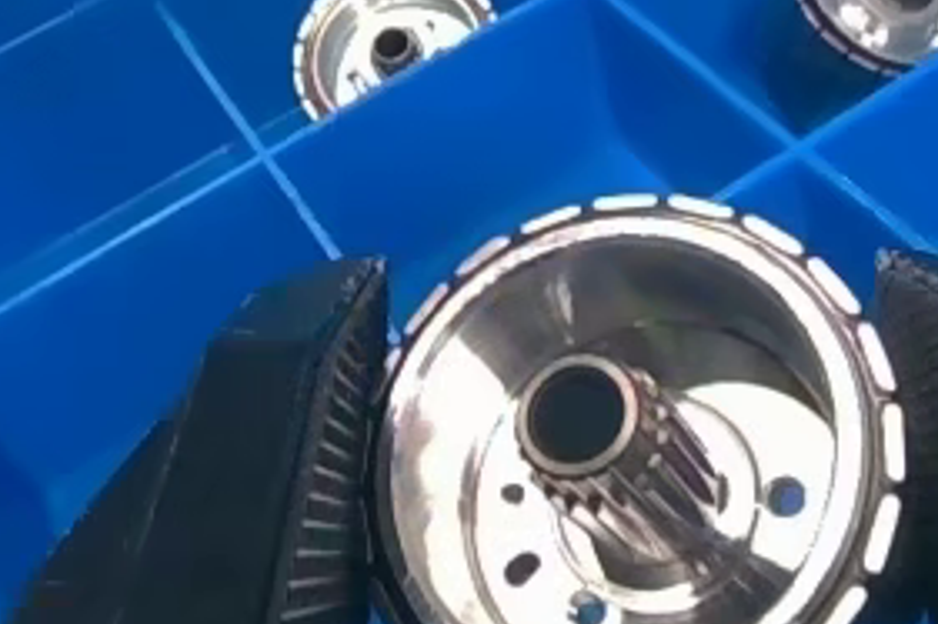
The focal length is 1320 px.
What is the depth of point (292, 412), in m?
0.08
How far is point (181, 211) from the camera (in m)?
0.18
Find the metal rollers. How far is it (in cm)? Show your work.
Pixel: (632, 495)
Edges: (379, 427), (897, 528)
Span in the image = √((897 - 379)² + (528 - 427)²) = 528 px
Actual span ≈ 3.5 cm
Distance from the camera = focal length × actual span / span in the image = 1320 × 3.5 / 528 = 8.8 cm
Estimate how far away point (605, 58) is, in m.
0.21
